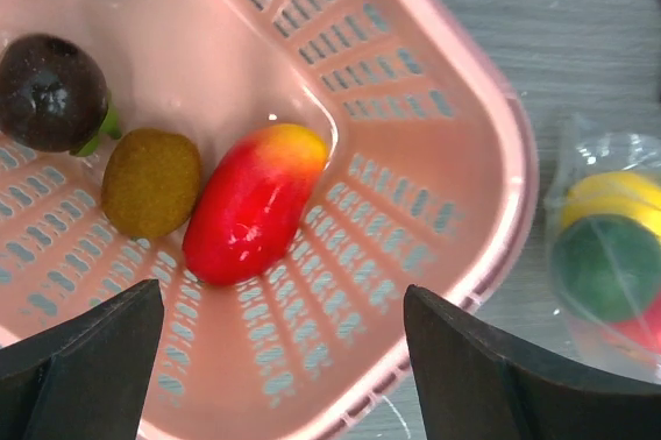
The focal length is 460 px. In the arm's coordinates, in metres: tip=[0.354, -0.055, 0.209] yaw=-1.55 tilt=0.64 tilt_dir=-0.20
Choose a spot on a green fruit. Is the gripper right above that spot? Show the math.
Green fruit: pixel (605, 258)
Going straight down, the gripper lands at: (249, 212)
Error right in the image ≈ 0.215 m
Error up in the image ≈ -0.025 m
Image right, in the arm's axes = (cos(yaw), sin(yaw)) = (cos(-1.55), sin(-1.55)) = (0.021, -1.000)
Image up, in the arm's axes = (-sin(yaw), cos(yaw)) = (1.000, 0.021)
Move = error right × image right + error up × image up = 0.215 × (0.021, -1.000) + (-0.025) × (1.000, 0.021) = (-0.020, -0.216) m
New position = tip + move = (0.354, -0.055) + (-0.020, -0.216) = (0.334, -0.271) m
Distance to move = √((-0.020)² + (-0.216)²) = 0.217 m
Lined up (within 0.02 m)? 0.217 ≥ 0.02, so no
